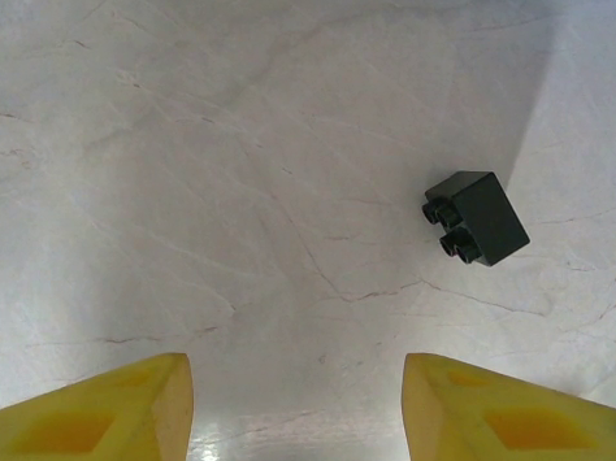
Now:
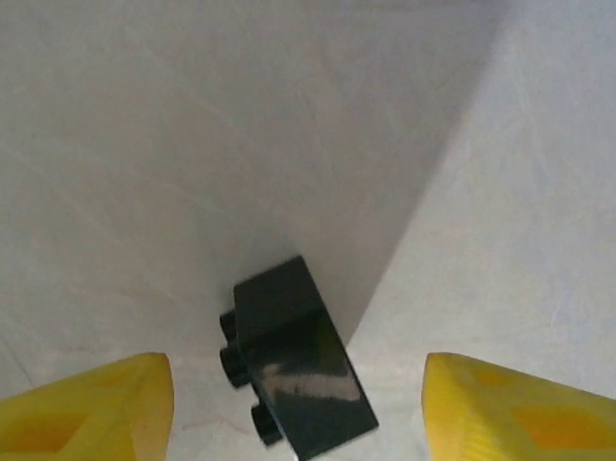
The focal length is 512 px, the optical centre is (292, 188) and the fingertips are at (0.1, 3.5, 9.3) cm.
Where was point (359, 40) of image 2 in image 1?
[477, 47]
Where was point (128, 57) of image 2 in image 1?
[358, 68]
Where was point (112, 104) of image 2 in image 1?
[352, 94]
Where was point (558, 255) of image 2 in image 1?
[613, 161]
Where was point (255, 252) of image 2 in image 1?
[434, 170]
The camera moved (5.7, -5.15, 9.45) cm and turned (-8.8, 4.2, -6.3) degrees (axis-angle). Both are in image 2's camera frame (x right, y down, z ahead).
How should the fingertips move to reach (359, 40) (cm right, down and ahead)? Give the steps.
Match in image 1: (477, 47)
Lens distortion: small
Corrected for the turn = (477, 47) rotated by (8.8, -4.2, 6.3) degrees = (463, -17)
Parallax in x = 463 - 359 = 104 px
Pixels from centre = 463 - 292 = 171 px
Depth = (focal length * move right - pixels from centre * move ahead) / parallax = (512 * 5.7 - 171 * 9.45) / 104 = (2918.4 - 1615.95) / 104 = 1302.45 / 104 = 12.5 cm
Right of the camera = (x - centre x) * depth / focal length = (359 - 292) * 12.5 / 512 = 1.6 cm
Down from the camera = (y - centre y) * depth / focal length = (40 - 188) * 12.5 / 512 = -3.6 cm
From the fingertips = (right, down, depth) - fingertips = (1.6, -3.6, 12.5) - (0.1, 3.5, 9.3) = (1.5, -7.1, 3.2) cm
If I closed now, would that point be between the fingertips? no
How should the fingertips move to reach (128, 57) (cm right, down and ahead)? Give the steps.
Match in image 1: (358, 68)
Lens distortion: small
Corrected for the turn = (358, 68) rotated by (8.8, -4.2, 6.3) degrees = (340, -11)
Parallax in x = 340 - 128 = 212 px
Pixels from centre = 340 - 292 = 48 px
Depth = (focal length * move right - pixels from centre * move ahead) / parallax = (512 * 5.7 - 48 * 9.45) / 212 = (2918.4 - 453.6) / 212 = 2464.8 / 212 = 11.6 cm
Right of the camera = (x - centre x) * depth / focal length = (128 - 292) * 11.6 / 512 = -3.7 cm
Down from the camera = (y - centre y) * depth / focal length = (57 - 188) * 11.6 / 512 = -3.0 cm
From the fingertips = (right, down, depth) - fingertips = (-3.7, -3.0, 11.6) - (0.1, 3.5, 9.3) = (-3.8, -6.5, 2.3) cm
If I closed now, would that point be between the fingertips? no
